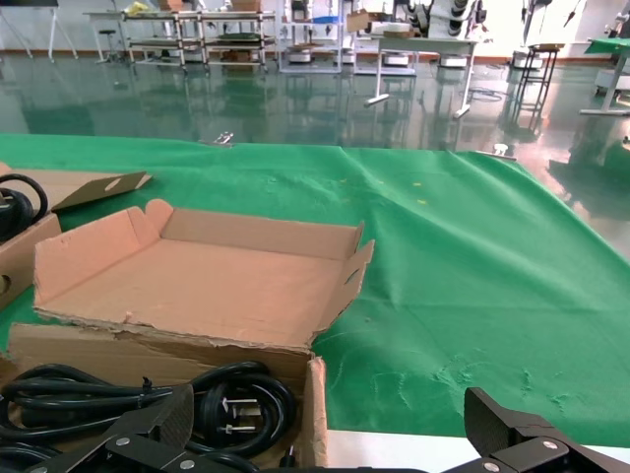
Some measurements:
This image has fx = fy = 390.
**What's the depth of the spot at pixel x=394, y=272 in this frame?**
Close to 40.8 cm.

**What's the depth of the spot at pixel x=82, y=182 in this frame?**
Close to 58.7 cm.

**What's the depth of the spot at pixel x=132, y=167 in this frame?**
Close to 64.7 cm.

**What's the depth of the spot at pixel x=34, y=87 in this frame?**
Close to 420.2 cm.

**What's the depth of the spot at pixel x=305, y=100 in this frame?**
Close to 374.8 cm.

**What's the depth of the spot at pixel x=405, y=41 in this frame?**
Close to 288.7 cm.

